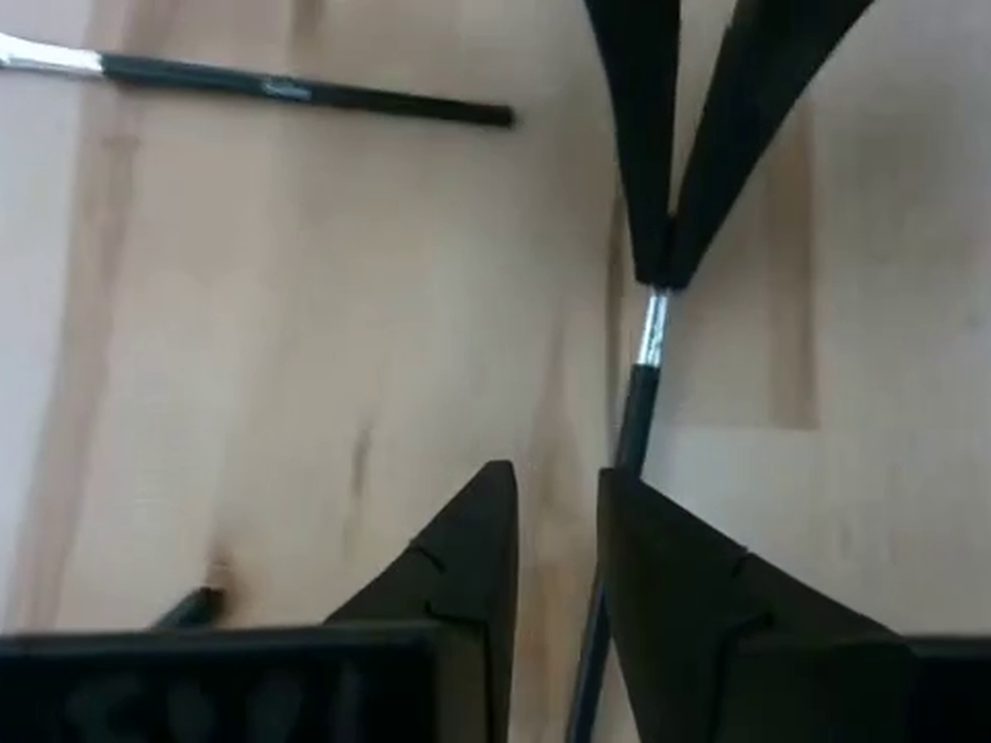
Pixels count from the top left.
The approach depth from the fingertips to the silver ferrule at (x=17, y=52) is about 3.7 inches.
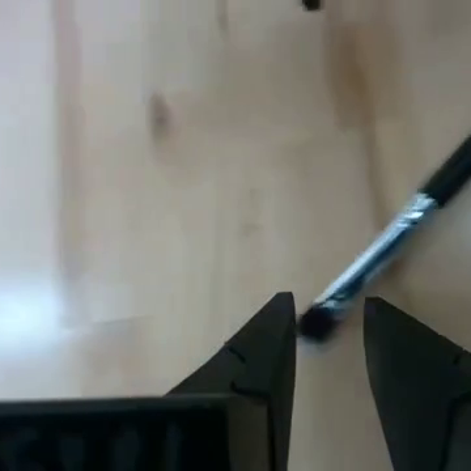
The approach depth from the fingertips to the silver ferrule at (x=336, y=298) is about 0.4 inches.
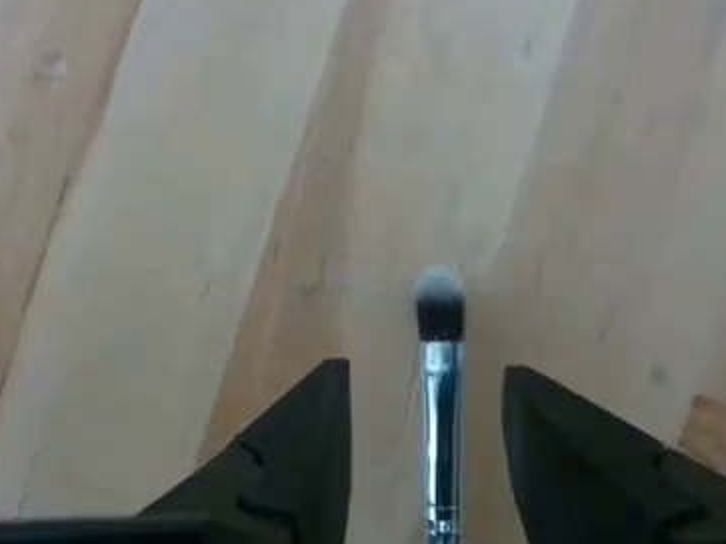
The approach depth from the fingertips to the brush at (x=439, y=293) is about 1.0 inches.
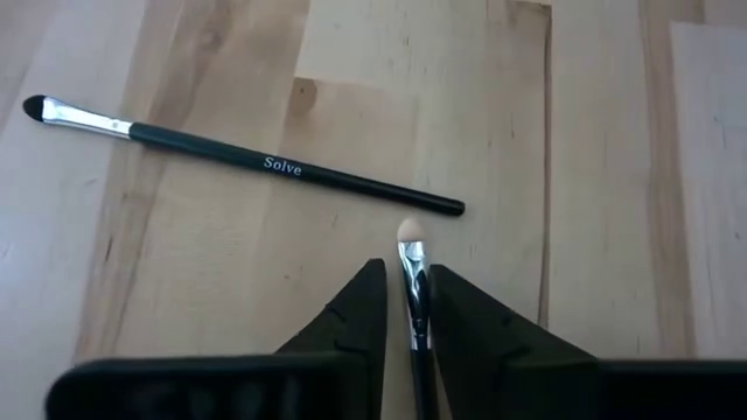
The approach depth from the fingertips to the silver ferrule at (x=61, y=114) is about 1.0 inches.
